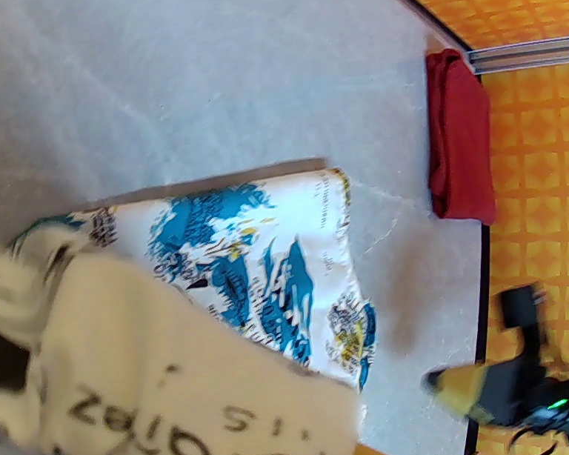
(1) Let me know the depth of pixel (315,55).
Solution: 41.6 centimeters
(2) Pixel (296,104) or pixel (401,233), which one's closer?
Solution: pixel (296,104)
(3) Camera-wise, pixel (255,159) or pixel (446,114), which is closer?
Solution: pixel (255,159)
(4) pixel (144,51) further from lens than pixel (506,410)
Answer yes or no.
Solution: no
(5) Tell me how far it is between pixel (296,104) and pixel (315,55).
Solution: 5.6 centimeters
(6) If you measured straight from pixel (446,114) to pixel (506,410) with a ruler, what would you get?
Solution: 36.3 centimeters
(7) Can you measure pixel (255,159) to pixel (401,233)?
Solution: 24.4 centimeters
